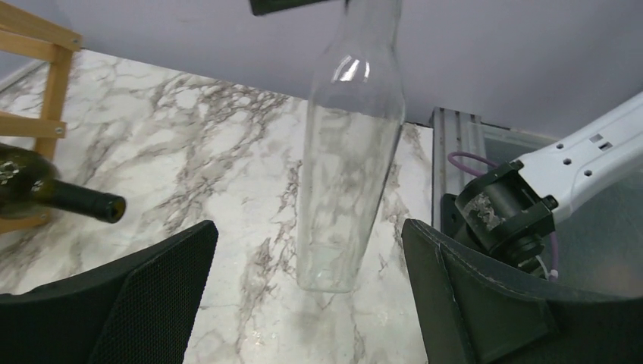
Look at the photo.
Measured along the approach axis, the fingertips are short of the wine rack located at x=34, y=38 by 26.5 cm.
With the gripper as reference, the wine rack sits to the left.
From the lens, the bottle located at x=32, y=187 is about 32.1 cm away.
Measured against the claw, the bottle located at x=32, y=187 lies left.
